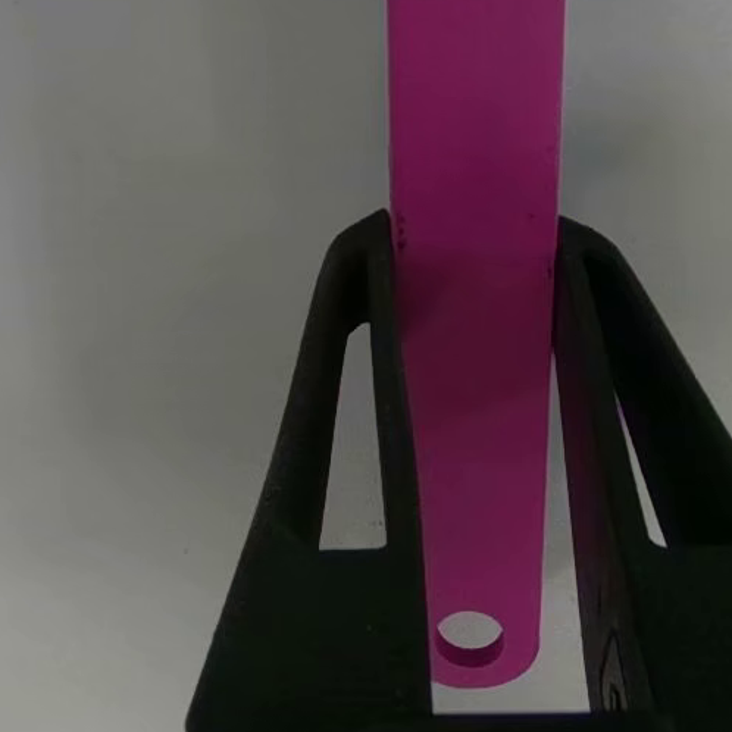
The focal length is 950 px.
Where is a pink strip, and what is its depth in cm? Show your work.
Position in the image: (478, 59)
Edges: (393, 227), (556, 227)
Size in the image = 556 − 393 = 163 px
Actual size ≈ 1.9 cm
Distance = focal length × actual size / size in the image = 950 × 1.9 / 163 = 11.1 cm
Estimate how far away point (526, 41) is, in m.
0.106
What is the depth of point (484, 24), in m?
0.105
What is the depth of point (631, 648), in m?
0.074
